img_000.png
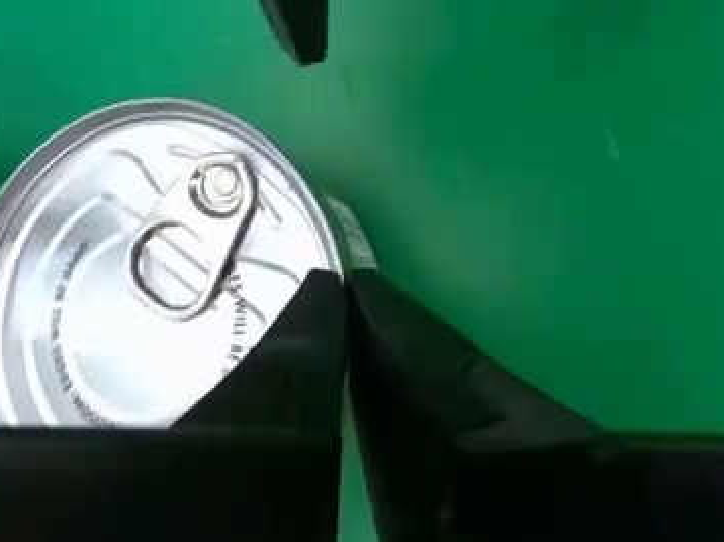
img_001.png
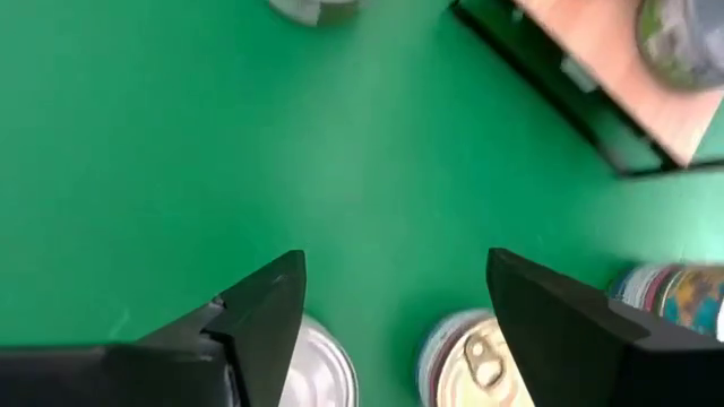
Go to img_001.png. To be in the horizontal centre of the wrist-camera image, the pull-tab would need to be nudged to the left.
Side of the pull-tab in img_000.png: left.
